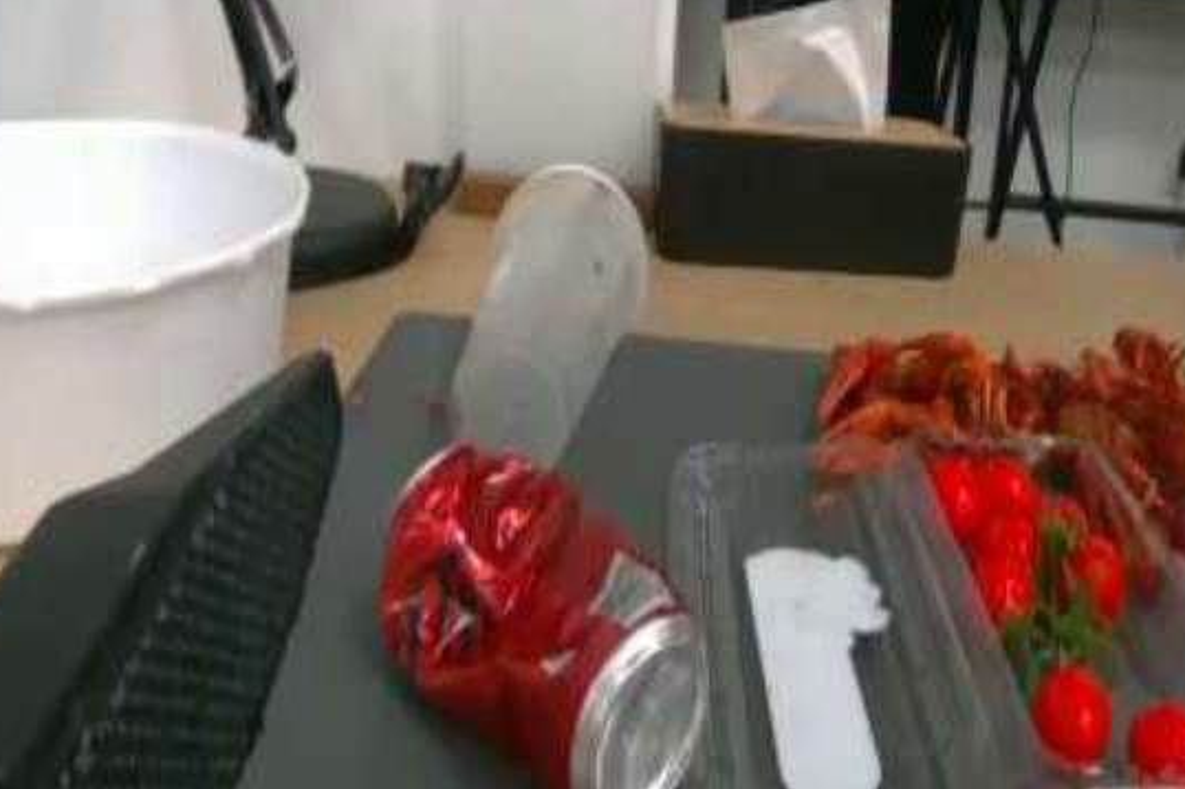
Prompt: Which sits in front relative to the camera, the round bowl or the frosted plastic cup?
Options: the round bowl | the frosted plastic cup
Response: the round bowl

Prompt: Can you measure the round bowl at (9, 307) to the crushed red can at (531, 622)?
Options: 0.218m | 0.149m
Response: 0.218m

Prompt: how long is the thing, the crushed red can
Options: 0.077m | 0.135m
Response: 0.135m

